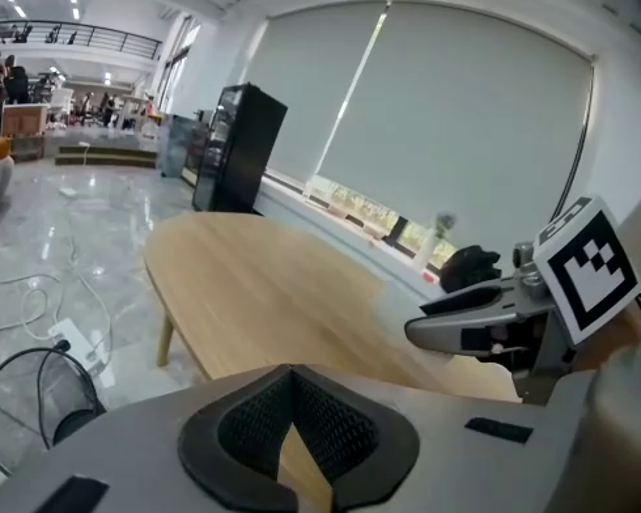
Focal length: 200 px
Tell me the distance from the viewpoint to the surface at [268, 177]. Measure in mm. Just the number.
2074
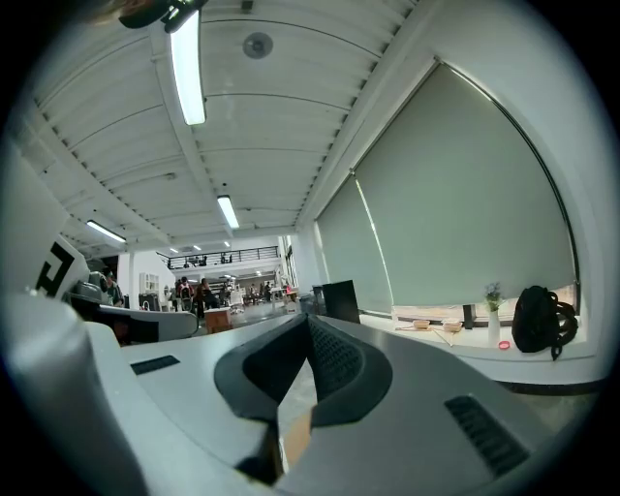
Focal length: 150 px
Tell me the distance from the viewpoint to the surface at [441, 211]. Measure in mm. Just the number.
953
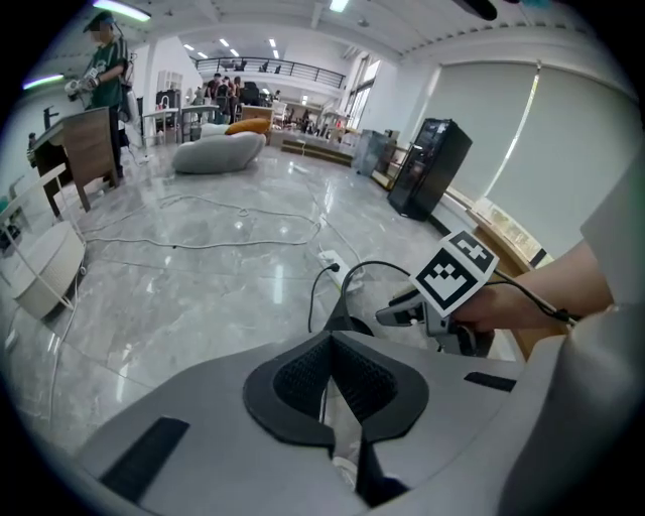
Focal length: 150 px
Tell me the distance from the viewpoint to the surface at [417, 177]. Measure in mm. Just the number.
1249
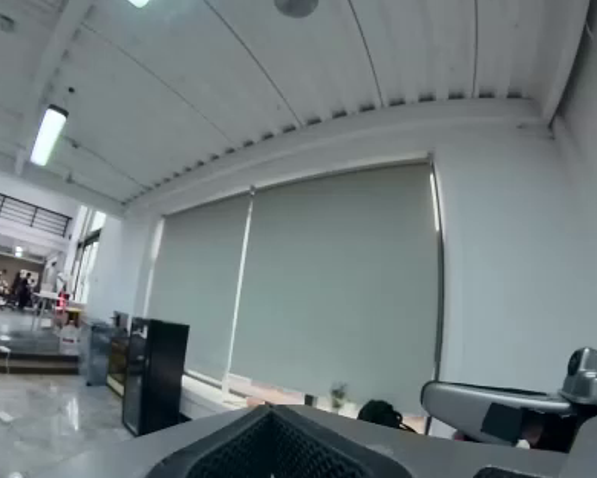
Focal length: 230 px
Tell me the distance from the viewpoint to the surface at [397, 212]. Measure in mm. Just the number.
1785
